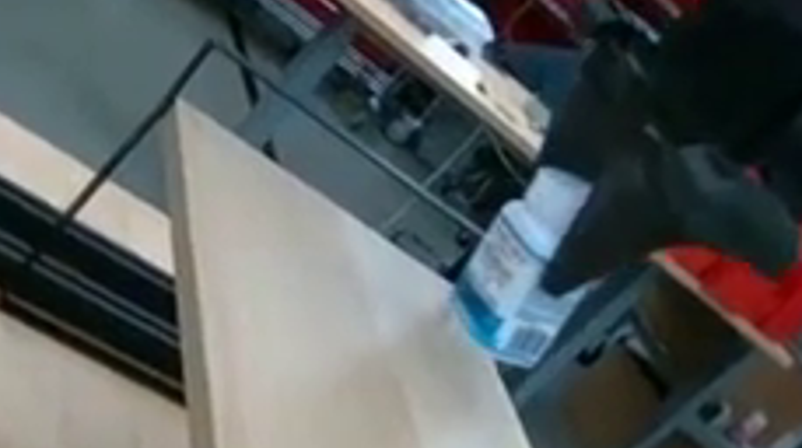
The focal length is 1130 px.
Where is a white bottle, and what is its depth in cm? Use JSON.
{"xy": [509, 313], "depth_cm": 51.5}
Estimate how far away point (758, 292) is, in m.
2.897
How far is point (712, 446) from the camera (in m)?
3.491
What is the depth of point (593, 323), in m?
3.331
